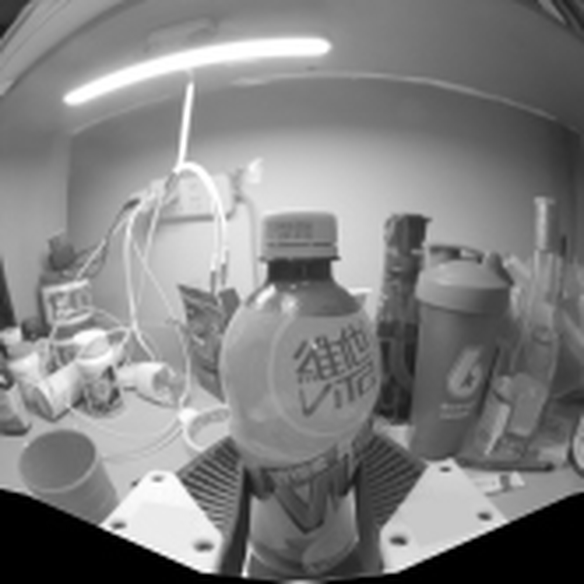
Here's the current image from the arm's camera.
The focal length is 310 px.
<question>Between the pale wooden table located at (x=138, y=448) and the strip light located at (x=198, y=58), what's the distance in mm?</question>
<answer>That's roughly 467 millimetres.</answer>
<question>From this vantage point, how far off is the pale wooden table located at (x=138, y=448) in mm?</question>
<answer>The camera is 287 millimetres from the pale wooden table located at (x=138, y=448).</answer>
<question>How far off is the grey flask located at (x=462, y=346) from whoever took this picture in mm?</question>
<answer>Maybe 235 millimetres.</answer>
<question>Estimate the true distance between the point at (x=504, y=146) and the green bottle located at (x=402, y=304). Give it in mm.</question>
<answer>Somewhere around 428 millimetres.</answer>
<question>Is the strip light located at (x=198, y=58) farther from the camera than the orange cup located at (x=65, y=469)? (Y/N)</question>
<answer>Y</answer>
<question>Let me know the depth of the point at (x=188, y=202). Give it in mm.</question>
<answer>Around 535 millimetres.</answer>
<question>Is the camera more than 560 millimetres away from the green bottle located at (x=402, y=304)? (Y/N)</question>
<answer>N</answer>
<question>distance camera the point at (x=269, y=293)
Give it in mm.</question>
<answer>Somewhere near 89 millimetres.</answer>
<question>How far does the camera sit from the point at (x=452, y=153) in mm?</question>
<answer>The point at (x=452, y=153) sits about 461 millimetres away.</answer>
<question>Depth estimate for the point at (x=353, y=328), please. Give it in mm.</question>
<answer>Looks like 86 millimetres.</answer>
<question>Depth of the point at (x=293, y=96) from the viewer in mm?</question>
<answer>The depth is 480 millimetres.</answer>
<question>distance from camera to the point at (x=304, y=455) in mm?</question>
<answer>I'd say 87 millimetres.</answer>
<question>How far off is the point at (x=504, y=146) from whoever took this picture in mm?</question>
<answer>434 millimetres or so.</answer>
